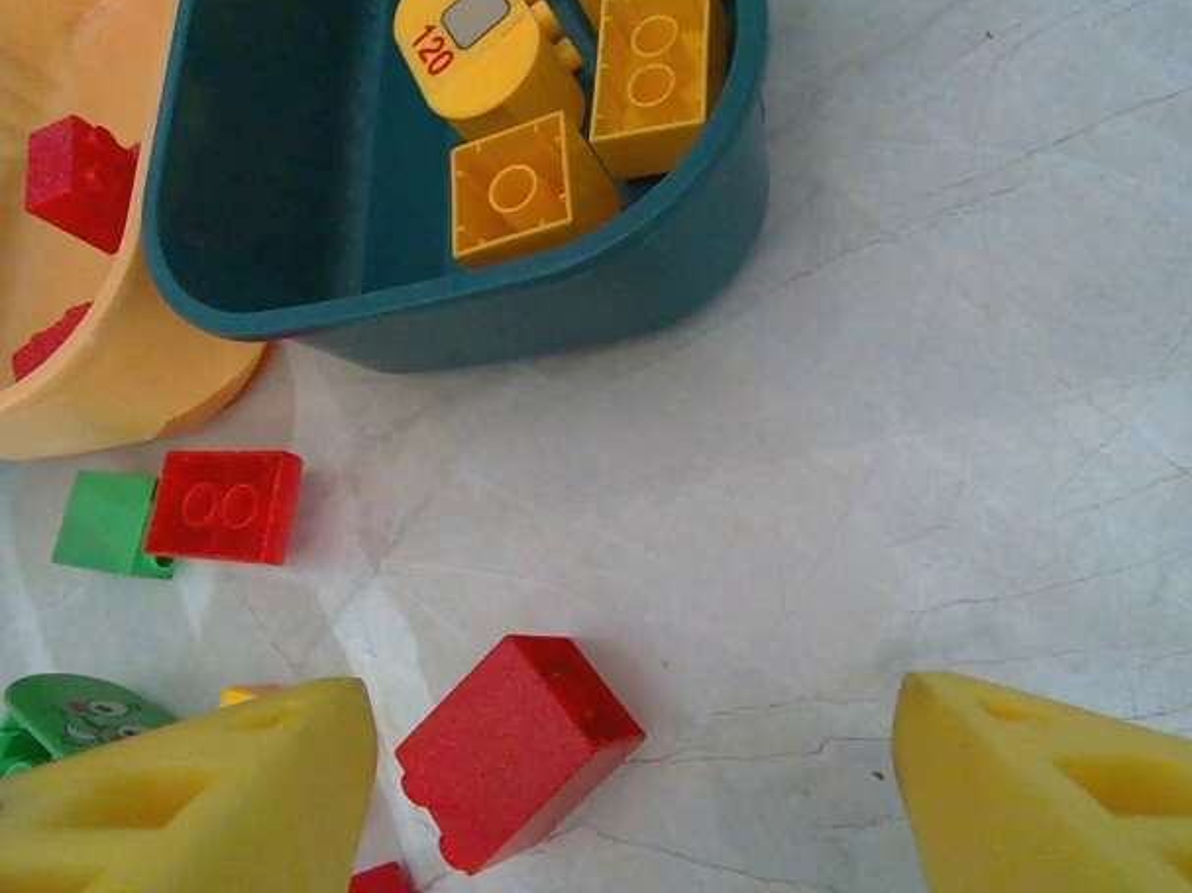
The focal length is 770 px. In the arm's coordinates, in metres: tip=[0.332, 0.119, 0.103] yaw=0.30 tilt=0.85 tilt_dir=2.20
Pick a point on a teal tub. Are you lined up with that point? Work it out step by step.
Teal tub: at (491, 305)
Spot straight below the gripper: (772, 702)
Offset right in the image ≈ -0.044 m
Offset up in the image ≈ 0.082 m
Image right, in the arm's axes = (cos(yaw), sin(yaw)) = (cos(0.30), sin(0.30)) = (0.955, 0.296)
Image up, in the arm's axes = (-sin(yaw), cos(yaw)) = (-0.296, 0.955)
Move = offset right × image right + offset up × image up = -0.044 × (0.955, 0.296) + 0.082 × (-0.296, 0.955) = (-0.066, 0.065) m
Goal = tip + move = (0.332, 0.119) + (-0.066, 0.065) = (0.266, 0.184) m
Length of the move = √((-0.066)² + 0.065²) = 0.093 m
Lined up (within 0.02 m)? 0.093 ≥ 0.02, so no
